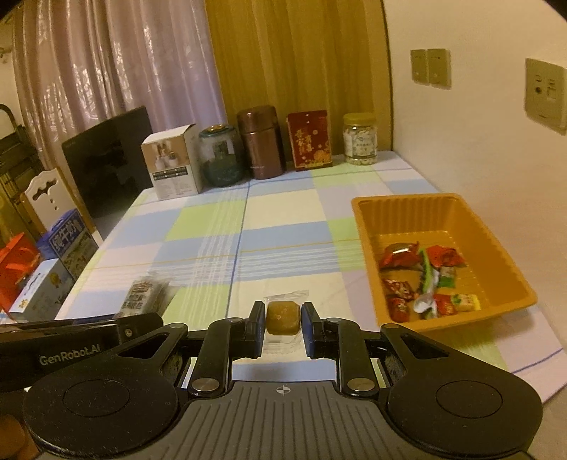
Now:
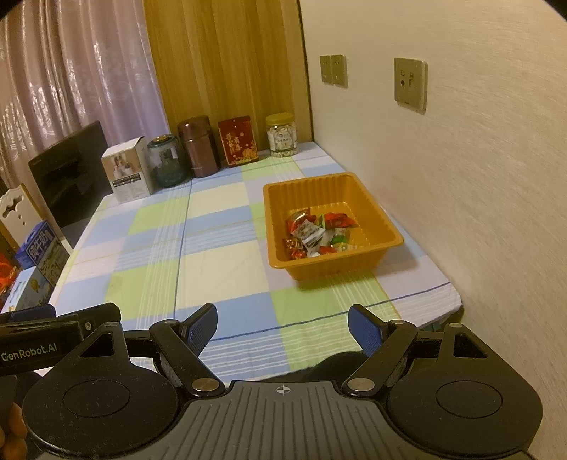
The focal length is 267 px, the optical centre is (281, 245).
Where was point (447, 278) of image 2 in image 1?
[560, 343]
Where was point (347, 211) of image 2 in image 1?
[452, 244]
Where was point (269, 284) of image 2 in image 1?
hidden
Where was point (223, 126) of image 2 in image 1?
[293, 120]
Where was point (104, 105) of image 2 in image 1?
[152, 92]
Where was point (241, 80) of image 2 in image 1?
[315, 69]
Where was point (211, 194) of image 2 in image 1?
[275, 201]
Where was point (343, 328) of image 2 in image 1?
hidden
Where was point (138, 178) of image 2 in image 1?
[185, 172]
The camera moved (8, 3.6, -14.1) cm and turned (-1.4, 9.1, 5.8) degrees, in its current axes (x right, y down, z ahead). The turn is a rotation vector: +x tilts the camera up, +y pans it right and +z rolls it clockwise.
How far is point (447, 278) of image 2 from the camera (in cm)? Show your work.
In image 1: (560, 343)
Lens distortion: too large to triangulate
Depth by eye: about 39.9 cm
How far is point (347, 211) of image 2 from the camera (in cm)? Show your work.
In image 1: (452, 244)
Lens distortion: too large to triangulate
Depth by eye: about 57.9 cm
